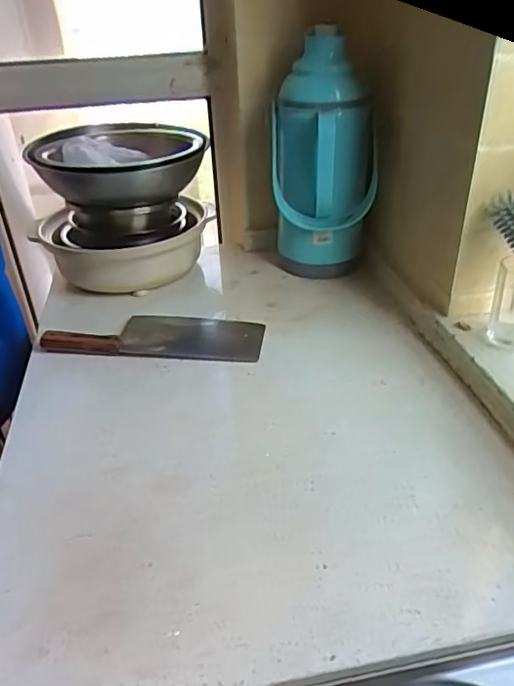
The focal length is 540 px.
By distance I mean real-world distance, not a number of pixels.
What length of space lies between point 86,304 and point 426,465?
2.211ft

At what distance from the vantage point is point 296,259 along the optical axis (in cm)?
100.5

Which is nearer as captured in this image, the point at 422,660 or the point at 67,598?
the point at 422,660

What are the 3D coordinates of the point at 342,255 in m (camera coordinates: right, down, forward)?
(0.150, -0.153, 0.953)

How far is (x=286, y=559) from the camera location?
0.514 m

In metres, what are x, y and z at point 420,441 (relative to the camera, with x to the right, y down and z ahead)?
(0.191, 0.115, 0.636)

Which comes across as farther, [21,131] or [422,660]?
[21,131]

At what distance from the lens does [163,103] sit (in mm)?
1063

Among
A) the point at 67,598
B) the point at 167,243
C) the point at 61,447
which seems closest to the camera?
the point at 67,598

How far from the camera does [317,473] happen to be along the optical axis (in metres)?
0.599

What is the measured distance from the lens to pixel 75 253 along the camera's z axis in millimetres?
902

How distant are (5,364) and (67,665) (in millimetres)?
582

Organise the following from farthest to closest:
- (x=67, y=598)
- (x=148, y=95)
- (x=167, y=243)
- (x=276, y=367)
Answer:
1. (x=148, y=95)
2. (x=167, y=243)
3. (x=276, y=367)
4. (x=67, y=598)

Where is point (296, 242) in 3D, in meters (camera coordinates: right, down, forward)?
(0.071, -0.179, 0.973)

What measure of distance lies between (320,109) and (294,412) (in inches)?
18.73

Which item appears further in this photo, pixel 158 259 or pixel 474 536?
pixel 158 259

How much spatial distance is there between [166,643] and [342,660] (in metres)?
0.143

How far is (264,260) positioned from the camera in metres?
1.053

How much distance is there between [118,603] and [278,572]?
145 millimetres

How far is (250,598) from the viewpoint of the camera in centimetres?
48.1

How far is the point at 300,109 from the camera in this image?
0.854 m

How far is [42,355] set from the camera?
816 mm

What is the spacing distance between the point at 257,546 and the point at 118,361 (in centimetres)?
38.8
